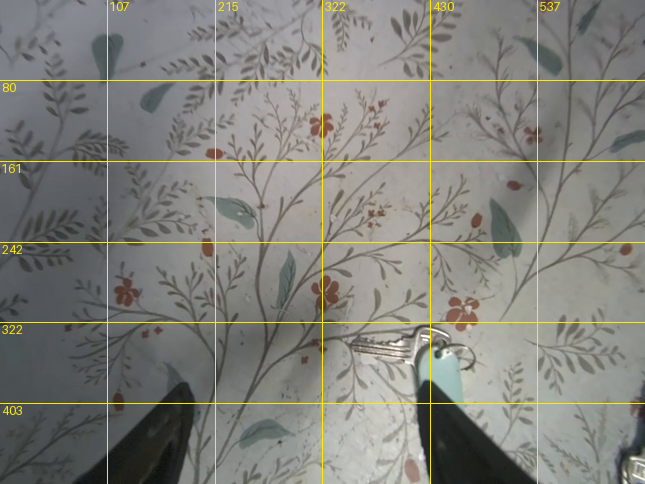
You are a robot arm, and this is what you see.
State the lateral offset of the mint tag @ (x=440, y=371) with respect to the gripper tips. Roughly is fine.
7 cm to the right
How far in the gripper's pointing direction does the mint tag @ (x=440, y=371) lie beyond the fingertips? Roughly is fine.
4 cm
